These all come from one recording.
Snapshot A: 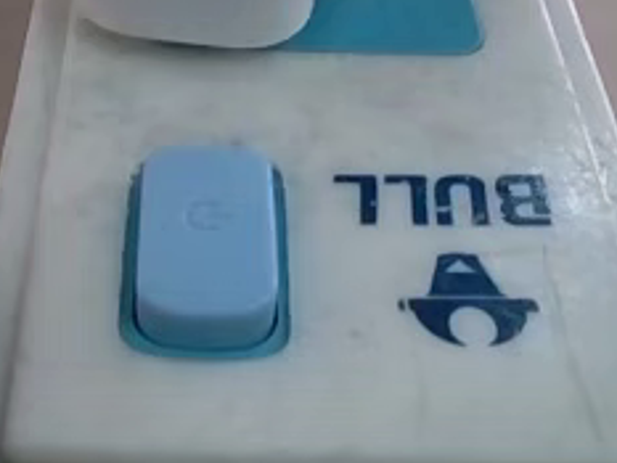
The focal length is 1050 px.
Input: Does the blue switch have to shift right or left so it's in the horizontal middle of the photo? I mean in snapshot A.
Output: right
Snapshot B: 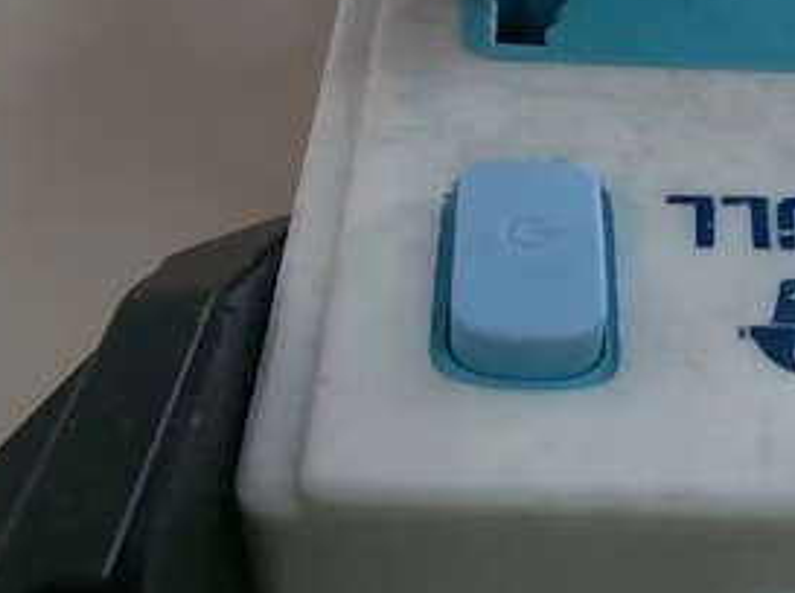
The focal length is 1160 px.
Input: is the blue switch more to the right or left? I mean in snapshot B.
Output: right
